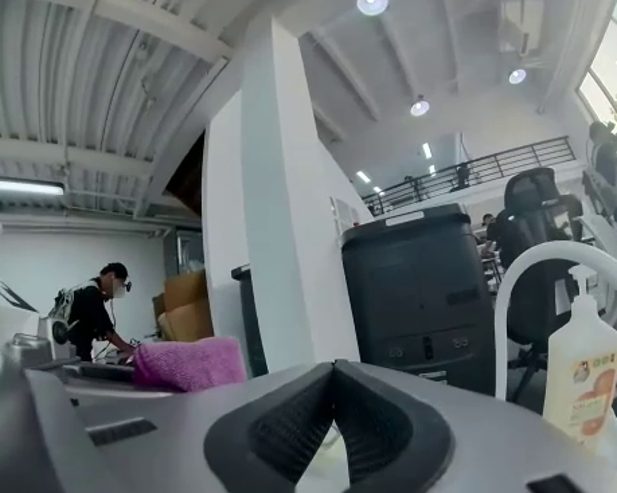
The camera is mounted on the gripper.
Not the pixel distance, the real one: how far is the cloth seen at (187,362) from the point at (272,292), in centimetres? Around 48.2 centimetres
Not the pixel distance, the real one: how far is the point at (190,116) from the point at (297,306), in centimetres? Around 188.1 centimetres
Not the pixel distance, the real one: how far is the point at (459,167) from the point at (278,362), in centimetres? Around 637.4 centimetres
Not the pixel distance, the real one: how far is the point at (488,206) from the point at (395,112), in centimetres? Around 369.2 centimetres
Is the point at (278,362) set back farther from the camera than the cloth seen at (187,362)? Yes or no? Yes
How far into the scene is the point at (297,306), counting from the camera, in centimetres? Around 52.1 centimetres
